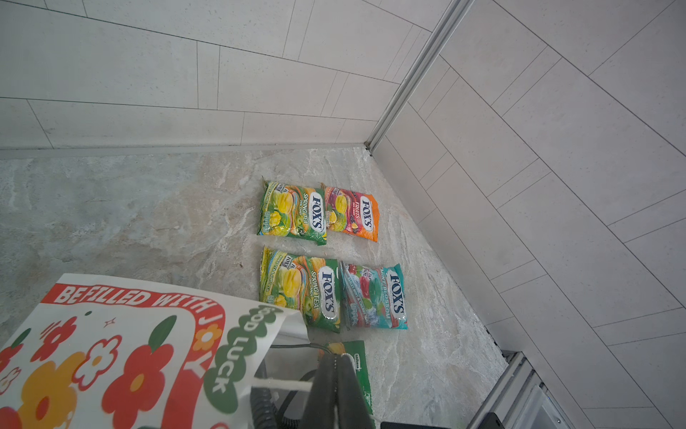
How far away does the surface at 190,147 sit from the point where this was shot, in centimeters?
52.7 cm
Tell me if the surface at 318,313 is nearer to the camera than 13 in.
No
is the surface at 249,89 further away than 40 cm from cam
Yes
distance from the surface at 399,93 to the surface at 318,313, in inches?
25.5 in
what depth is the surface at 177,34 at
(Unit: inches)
15.2 in
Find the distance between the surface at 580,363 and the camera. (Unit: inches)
21.4 in
